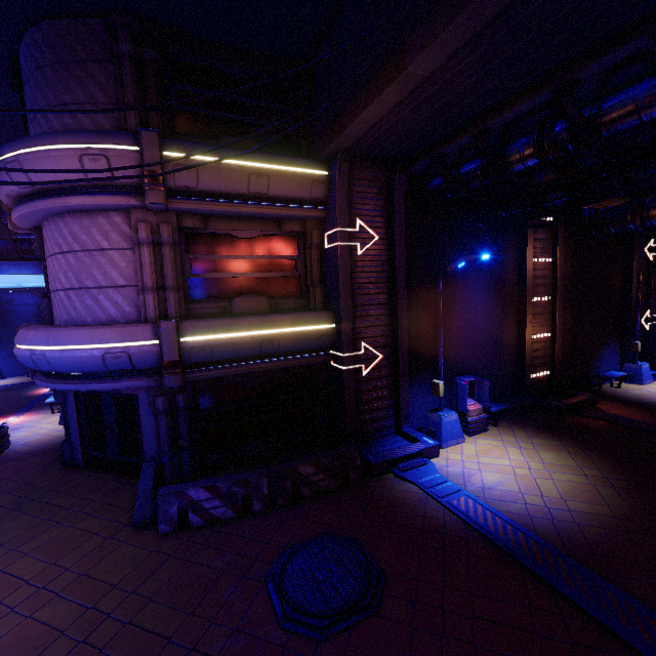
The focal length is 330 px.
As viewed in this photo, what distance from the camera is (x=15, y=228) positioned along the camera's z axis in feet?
33.0

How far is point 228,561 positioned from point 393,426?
665 cm

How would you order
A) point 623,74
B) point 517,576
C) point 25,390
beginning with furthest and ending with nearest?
point 25,390
point 623,74
point 517,576

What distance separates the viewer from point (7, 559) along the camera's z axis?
691 cm

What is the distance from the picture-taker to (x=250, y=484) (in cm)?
802

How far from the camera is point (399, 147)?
9.38 m

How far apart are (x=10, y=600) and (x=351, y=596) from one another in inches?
242

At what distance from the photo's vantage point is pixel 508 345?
1410cm

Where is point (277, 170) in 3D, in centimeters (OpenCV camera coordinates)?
(-145, -449, 935)

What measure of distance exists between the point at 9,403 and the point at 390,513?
22.2 meters

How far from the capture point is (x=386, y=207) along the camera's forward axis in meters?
10.8

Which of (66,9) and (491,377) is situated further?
(491,377)

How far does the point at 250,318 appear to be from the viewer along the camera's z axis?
9.53 metres

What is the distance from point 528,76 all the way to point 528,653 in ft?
32.3

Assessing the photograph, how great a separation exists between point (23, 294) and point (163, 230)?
25.7 m

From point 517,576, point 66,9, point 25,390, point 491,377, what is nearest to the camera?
point 517,576

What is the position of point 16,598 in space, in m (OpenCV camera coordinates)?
(-5.66, 4.91, 5.96)

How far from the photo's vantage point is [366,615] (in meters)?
5.29

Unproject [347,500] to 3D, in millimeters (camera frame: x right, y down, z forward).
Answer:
(507, 4377, 8312)

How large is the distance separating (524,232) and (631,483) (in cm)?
948

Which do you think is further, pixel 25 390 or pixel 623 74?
pixel 25 390

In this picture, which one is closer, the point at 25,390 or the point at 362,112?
the point at 362,112

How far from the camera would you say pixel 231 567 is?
21.1ft
